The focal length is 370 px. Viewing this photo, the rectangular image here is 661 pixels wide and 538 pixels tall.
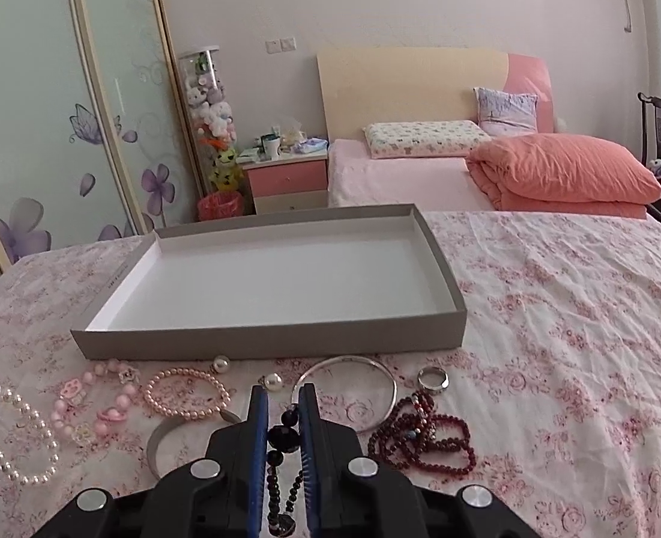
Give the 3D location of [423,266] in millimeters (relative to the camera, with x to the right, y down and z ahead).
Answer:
(91, -3, 356)

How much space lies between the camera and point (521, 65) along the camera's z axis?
1851 millimetres

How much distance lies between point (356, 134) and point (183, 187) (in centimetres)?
109.0

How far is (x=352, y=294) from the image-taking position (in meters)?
0.330

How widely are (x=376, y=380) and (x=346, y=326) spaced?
0.138ft

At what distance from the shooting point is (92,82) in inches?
47.40

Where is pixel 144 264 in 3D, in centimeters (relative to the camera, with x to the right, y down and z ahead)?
(-22.0, -0.9, 40.2)

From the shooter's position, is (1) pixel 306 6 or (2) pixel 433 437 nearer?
(2) pixel 433 437

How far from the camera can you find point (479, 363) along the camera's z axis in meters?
0.246

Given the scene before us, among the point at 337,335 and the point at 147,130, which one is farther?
the point at 147,130

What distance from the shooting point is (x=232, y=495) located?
63mm

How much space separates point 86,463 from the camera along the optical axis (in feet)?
0.607

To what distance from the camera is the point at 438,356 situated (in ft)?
0.847

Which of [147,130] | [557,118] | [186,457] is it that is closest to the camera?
[186,457]

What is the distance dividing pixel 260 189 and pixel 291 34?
3.242 feet

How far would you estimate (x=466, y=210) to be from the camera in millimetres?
1232

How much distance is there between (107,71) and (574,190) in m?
1.922
